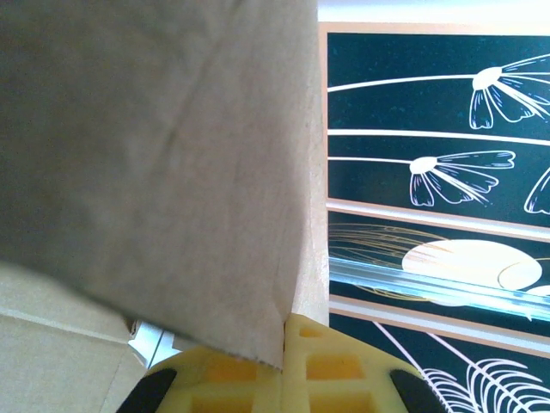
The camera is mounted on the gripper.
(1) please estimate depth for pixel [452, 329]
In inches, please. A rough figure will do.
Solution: 29
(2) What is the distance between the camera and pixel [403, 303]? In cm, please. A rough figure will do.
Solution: 78
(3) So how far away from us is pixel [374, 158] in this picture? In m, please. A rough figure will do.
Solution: 0.49
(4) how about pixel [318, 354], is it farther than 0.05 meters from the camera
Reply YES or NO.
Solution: YES
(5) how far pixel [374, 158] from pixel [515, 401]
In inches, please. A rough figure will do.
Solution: 23
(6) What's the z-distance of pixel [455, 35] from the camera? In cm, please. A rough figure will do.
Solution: 32
